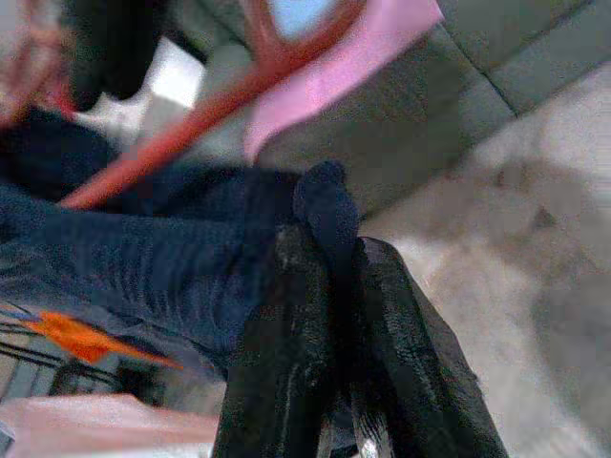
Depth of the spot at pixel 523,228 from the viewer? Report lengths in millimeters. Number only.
818
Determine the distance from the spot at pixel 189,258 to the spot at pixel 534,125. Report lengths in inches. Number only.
38.8
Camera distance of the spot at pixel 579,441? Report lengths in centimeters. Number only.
59.6
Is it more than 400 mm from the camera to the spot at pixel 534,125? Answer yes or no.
Yes
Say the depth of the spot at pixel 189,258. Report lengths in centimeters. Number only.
12.6
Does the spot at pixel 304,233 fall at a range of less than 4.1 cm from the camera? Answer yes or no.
No
